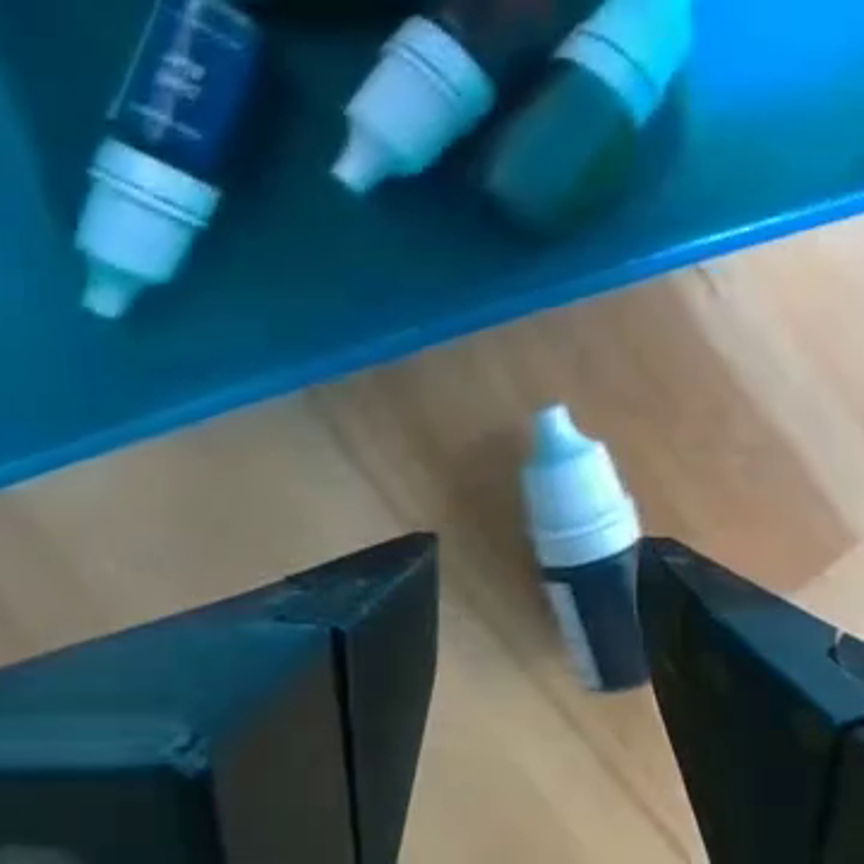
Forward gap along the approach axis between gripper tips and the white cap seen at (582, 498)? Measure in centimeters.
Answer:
2.4
